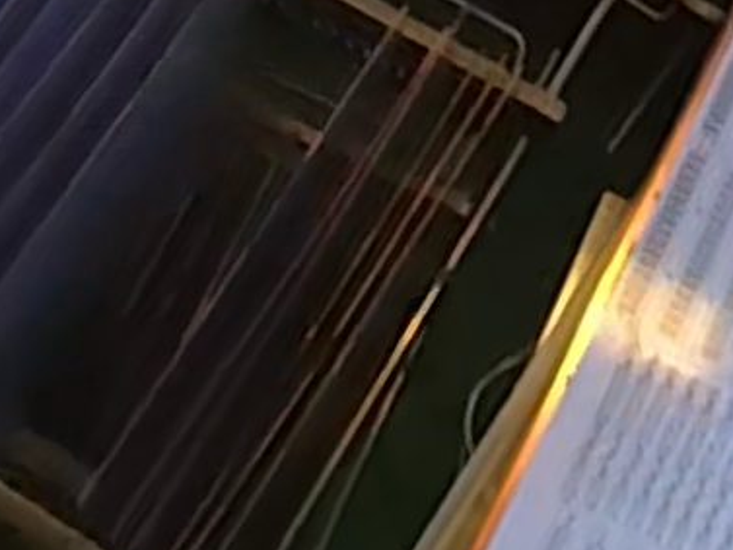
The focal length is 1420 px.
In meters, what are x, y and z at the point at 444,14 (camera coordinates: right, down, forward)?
(0.052, -0.176, 0.952)

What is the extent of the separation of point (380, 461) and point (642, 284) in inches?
24.06

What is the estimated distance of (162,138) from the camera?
1070mm

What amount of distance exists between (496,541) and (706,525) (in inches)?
3.71

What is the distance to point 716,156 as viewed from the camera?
0.69m

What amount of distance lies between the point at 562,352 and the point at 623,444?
0.05m

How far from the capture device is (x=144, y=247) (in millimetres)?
1109

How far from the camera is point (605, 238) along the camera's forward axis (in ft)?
2.30

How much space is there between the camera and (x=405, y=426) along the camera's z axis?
1.25m

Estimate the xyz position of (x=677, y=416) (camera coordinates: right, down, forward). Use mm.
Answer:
(139, 63, 654)

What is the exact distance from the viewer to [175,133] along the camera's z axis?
1.09 meters

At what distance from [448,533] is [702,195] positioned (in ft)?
0.66

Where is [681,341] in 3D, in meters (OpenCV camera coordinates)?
(0.143, 0.029, 0.661)

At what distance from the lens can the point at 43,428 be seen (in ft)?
3.83

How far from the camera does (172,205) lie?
3.659 feet

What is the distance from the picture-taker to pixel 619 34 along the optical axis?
4.258 ft
